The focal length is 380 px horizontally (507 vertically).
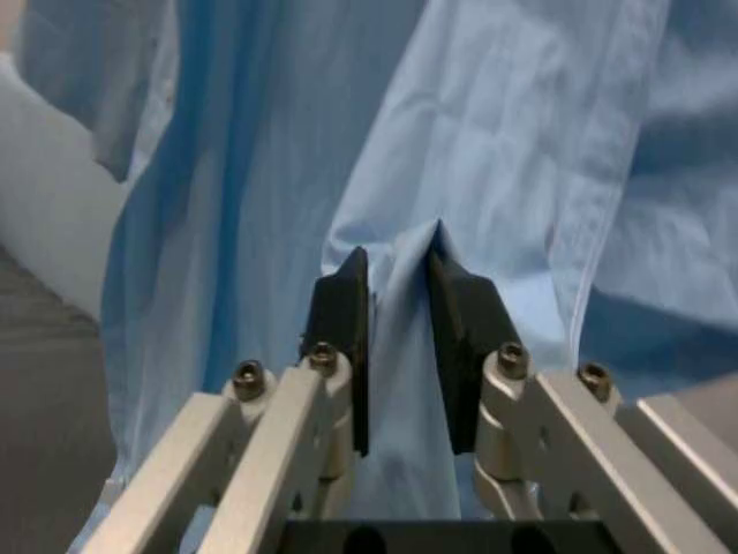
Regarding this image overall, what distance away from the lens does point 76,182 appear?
3.003ft

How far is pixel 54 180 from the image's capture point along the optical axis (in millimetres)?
941

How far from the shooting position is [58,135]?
3.116ft
